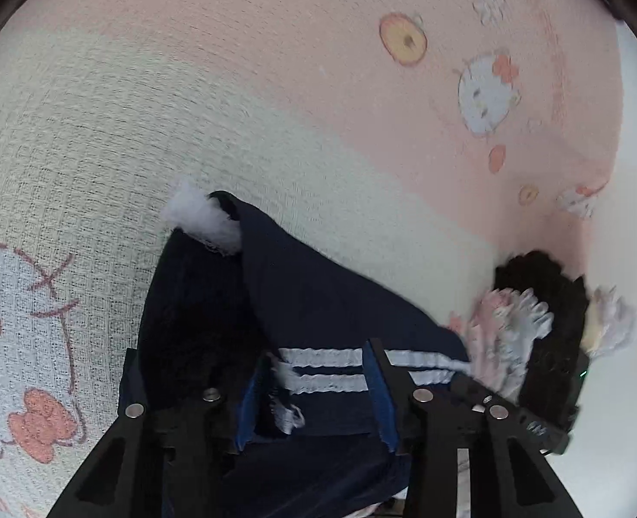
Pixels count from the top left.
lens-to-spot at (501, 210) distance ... 15.4in
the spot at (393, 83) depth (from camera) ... 7.2in
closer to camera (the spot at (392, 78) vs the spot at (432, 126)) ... The spot at (392, 78)
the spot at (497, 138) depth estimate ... 14.4in
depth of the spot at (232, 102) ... 4.5in
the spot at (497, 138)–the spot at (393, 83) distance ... 12.9in
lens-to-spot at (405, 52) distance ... 7.6in
